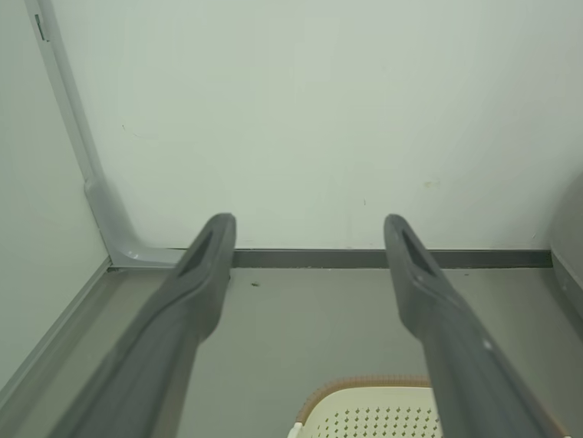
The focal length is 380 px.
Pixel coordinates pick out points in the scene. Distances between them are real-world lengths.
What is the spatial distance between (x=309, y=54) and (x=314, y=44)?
0.056 feet

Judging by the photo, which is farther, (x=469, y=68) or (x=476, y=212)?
(x=476, y=212)

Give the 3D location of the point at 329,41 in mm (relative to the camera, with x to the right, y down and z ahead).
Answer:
(60, -277, 573)

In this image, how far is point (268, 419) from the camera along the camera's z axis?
551 millimetres

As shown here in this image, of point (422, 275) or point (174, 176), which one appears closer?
point (422, 275)

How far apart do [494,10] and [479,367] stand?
63.5 cm

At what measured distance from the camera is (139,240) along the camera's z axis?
809 mm

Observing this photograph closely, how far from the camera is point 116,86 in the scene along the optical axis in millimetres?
632

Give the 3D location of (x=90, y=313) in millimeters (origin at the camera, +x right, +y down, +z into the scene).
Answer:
(-373, 175, 708)

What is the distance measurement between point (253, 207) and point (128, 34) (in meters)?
0.361

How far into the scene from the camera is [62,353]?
63.7 centimetres

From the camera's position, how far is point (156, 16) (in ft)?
1.865

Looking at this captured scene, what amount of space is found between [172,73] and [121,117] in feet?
0.423

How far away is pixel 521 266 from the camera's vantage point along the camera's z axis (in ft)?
2.602

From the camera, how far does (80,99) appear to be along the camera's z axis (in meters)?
0.649

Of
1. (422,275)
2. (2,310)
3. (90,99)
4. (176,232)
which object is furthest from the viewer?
(176,232)

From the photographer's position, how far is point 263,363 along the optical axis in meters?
0.630

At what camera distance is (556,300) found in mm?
713

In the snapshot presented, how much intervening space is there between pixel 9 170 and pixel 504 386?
2.090 feet

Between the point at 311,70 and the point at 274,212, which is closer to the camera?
the point at 311,70

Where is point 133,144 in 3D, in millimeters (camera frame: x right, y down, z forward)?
(-287, -136, 689)

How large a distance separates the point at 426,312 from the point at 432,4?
591 millimetres

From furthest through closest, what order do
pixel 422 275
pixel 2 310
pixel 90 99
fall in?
pixel 90 99
pixel 2 310
pixel 422 275
